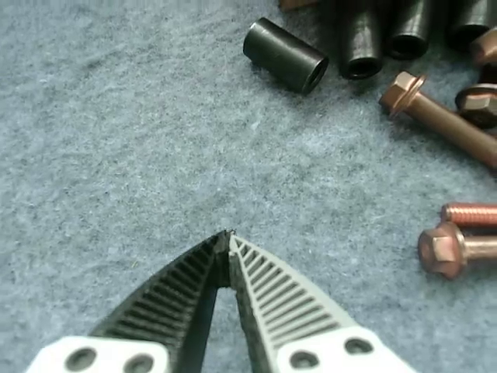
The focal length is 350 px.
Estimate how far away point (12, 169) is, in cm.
17.1
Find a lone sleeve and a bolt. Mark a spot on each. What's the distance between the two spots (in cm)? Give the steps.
Lone sleeve: pixel (285, 55), depth ≈ 14.5 cm
Bolt: pixel (438, 121), depth ≈ 13.6 cm
Difference in the image plane ≈ 6.5 cm
Depth difference = 14.5 - 13.6 = 0.9 cm
Straight-line distance = √(difference in the image plane² + depth difference²) = √(6.5² + 0.9²) = 6.6 cm
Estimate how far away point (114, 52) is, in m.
0.175
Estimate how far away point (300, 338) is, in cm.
8.1
